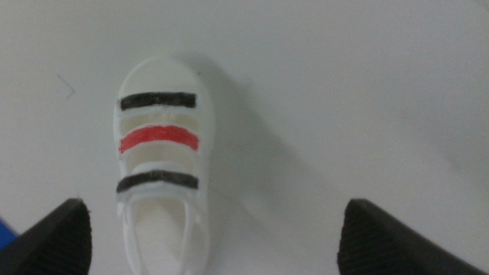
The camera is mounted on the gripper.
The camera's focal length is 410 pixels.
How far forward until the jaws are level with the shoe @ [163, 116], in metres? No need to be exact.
About 0.09 metres, forward only.
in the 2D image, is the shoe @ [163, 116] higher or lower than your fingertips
The shoe @ [163, 116] is higher in the 2D image.
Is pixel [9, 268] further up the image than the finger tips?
No.
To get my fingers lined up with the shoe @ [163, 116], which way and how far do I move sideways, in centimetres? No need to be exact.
Just about 2 centimetres left.
